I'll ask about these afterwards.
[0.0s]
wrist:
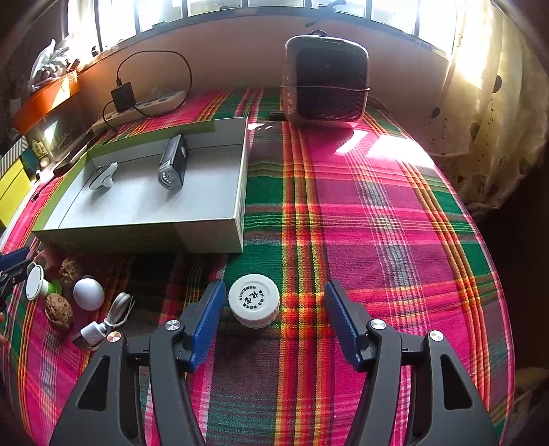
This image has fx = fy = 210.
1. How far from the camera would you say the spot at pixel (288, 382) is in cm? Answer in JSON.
{"answer_cm": 9}
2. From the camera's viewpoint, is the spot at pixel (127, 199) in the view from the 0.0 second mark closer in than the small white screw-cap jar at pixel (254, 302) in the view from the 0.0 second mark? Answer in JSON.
{"answer": false}
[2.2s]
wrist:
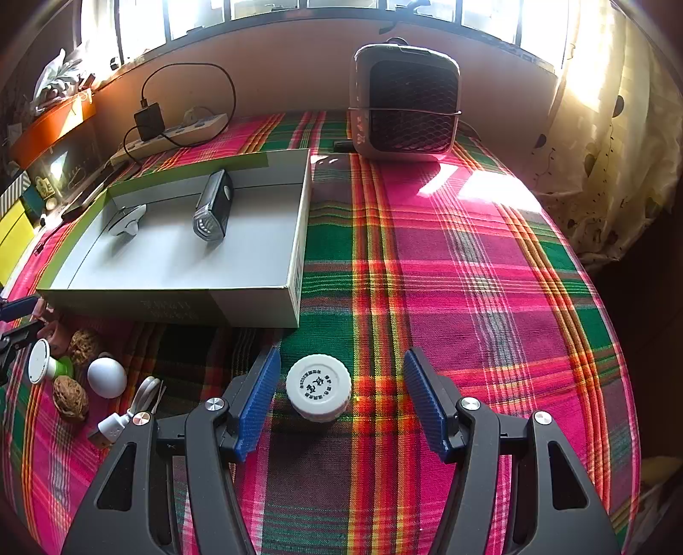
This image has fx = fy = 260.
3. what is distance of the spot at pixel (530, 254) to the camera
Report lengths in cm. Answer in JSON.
{"answer_cm": 18}
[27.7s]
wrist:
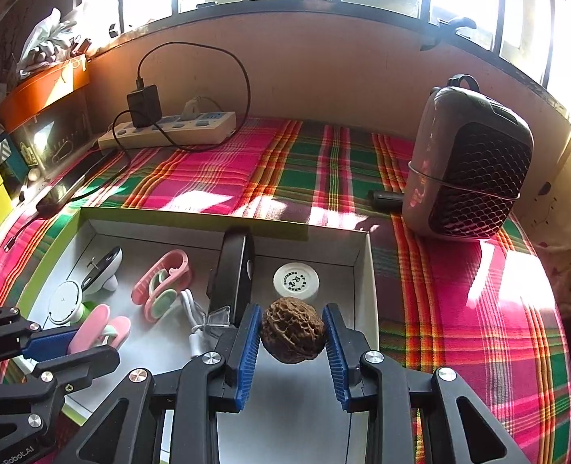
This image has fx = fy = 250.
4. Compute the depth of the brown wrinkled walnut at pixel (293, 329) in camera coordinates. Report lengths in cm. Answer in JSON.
{"answer_cm": 10}
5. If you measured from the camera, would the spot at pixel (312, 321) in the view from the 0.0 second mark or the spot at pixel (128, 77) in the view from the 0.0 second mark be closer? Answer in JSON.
{"answer": "spot at pixel (312, 321) in the view from the 0.0 second mark"}
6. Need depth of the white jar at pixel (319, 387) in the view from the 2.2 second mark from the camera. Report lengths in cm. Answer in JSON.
{"answer_cm": 10}
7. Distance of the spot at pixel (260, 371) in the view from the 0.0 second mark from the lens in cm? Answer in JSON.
{"answer_cm": 10}
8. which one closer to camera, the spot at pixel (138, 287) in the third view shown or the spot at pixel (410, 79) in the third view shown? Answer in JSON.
{"answer": "spot at pixel (138, 287) in the third view shown"}
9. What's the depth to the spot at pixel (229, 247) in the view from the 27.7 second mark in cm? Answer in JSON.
{"answer_cm": 15}
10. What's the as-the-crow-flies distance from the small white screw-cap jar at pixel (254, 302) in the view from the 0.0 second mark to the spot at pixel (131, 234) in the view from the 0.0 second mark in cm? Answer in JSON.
{"answer_cm": 9}
